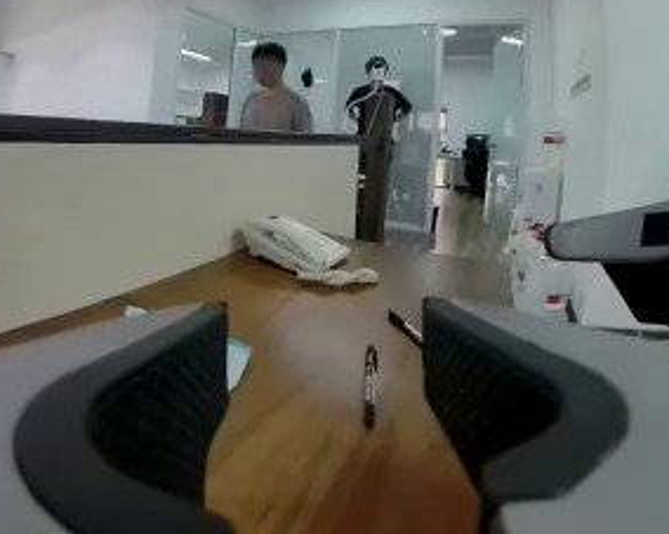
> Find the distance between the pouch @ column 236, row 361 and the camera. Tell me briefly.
Maybe 45 cm.
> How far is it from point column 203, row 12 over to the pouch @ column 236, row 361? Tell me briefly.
I'd say 439 cm.
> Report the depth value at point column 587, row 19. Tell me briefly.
It's about 162 cm away.
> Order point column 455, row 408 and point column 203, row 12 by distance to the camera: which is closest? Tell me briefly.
The closer one is point column 455, row 408.
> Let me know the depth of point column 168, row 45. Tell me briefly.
Somewhere near 292 cm.
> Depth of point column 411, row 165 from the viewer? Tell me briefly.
Around 378 cm.
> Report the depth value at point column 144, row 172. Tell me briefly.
Somewhere near 55 cm.
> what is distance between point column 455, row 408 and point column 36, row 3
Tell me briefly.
About 607 cm apart.
